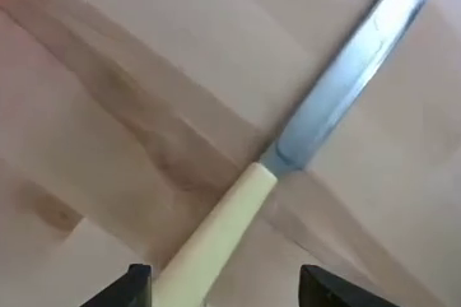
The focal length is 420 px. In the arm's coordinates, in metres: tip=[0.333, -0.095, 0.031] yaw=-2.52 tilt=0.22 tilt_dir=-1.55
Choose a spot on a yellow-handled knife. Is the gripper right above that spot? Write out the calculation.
Yellow-handled knife: at (212, 245)
Going straight down, the gripper lands at: (215, 253)
Gap right in the picture ≈ -0.002 m
Gap up in the picture ≈ 0.003 m
Picture right, in the arm's axes = (cos(yaw), sin(yaw)) = (cos(-2.52), sin(-2.52)) = (-0.813, -0.582)
Picture up, in the arm's axes = (-sin(yaw), cos(yaw)) = (0.582, -0.813)
Move = gap right · picture right + gap up · picture up = -0.002 · (-0.813, -0.582) + 0.003 · (0.582, -0.813) = (0.003, -0.001) m
Goal = tip + move = (0.333, -0.095) + (0.003, -0.001) = (0.336, -0.096) m
Length of the move = √(0.003² + (-0.001)²) = 0.003 m
Lined up (within 0.02 m)? 0.003 < 0.02, so yes
